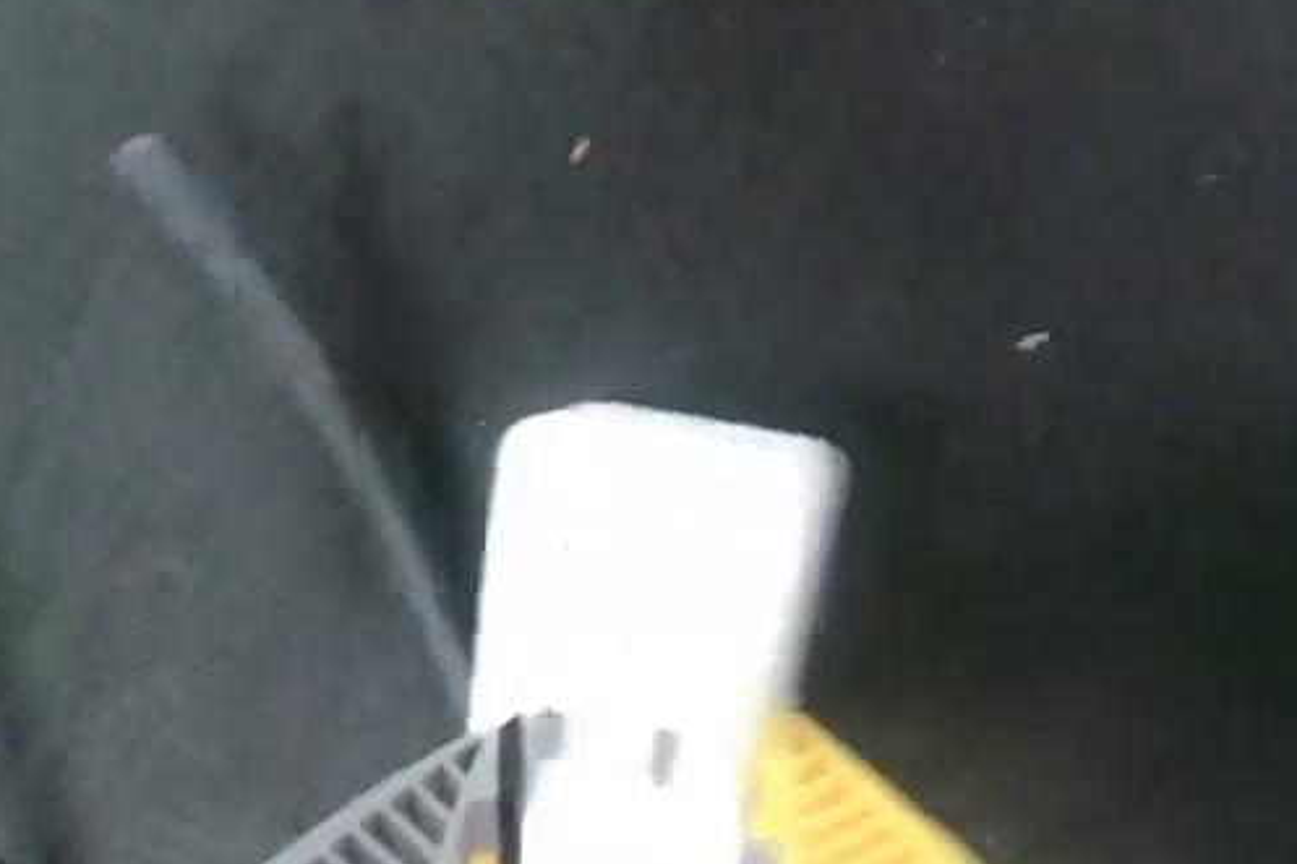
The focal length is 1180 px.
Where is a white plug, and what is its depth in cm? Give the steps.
Location: (658, 635)
Endpoints: (474, 652), (772, 706)
Size in pixels = √((772 - 474)² + (706 - 652)²) = 303 px
Physical size ≈ 3.0 cm
Depth = focal length × physical size / size in pixels = 1180 × 3.0 / 303 = 11.7 cm
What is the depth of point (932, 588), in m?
0.125
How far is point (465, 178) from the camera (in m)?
0.130
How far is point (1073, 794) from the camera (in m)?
0.125
